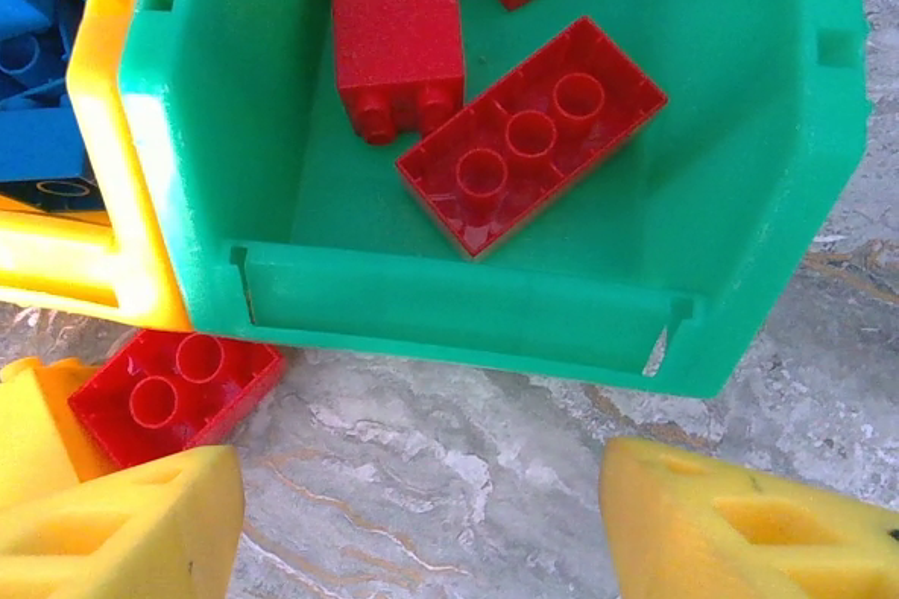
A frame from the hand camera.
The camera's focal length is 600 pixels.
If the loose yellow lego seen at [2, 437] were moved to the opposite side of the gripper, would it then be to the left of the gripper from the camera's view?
no
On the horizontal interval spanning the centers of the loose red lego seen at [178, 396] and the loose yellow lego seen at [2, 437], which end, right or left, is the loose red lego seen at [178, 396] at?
right
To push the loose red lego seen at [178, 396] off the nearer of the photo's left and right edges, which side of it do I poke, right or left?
right
